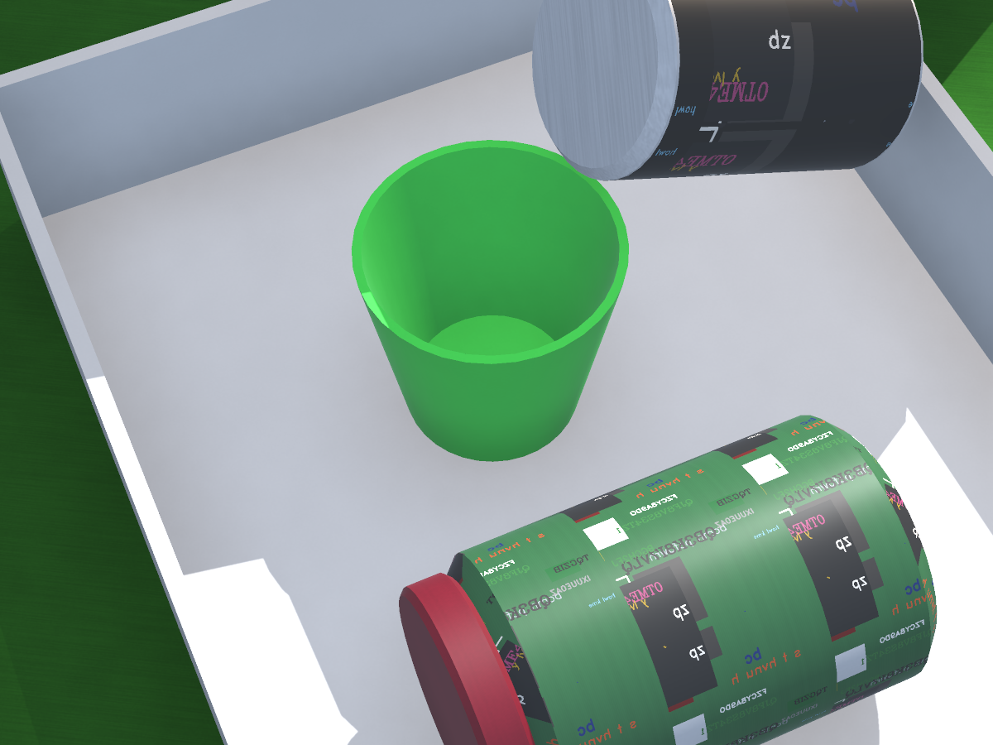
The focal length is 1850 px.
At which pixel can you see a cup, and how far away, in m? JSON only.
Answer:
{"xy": [490, 290], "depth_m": 0.649}

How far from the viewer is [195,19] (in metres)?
0.644

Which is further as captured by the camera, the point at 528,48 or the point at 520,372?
the point at 528,48

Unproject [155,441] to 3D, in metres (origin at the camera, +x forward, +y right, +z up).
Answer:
(0.636, -0.117, -0.024)

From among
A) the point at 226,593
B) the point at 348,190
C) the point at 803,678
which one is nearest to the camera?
the point at 803,678

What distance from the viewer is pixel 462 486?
2.053 ft

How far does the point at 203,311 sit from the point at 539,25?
0.165 m

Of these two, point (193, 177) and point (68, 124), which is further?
point (193, 177)

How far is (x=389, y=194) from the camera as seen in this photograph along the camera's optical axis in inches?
23.36

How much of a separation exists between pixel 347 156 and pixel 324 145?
0.010 metres

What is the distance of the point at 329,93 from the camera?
0.701m

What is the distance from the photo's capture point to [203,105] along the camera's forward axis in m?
0.677

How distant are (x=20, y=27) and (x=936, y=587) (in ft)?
1.376

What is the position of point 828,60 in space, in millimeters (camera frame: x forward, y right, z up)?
(577, 104, 98)

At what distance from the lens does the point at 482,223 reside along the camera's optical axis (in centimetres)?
62.5

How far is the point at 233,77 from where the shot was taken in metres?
0.672

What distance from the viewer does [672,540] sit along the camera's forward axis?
519 mm

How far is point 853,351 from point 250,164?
0.236m
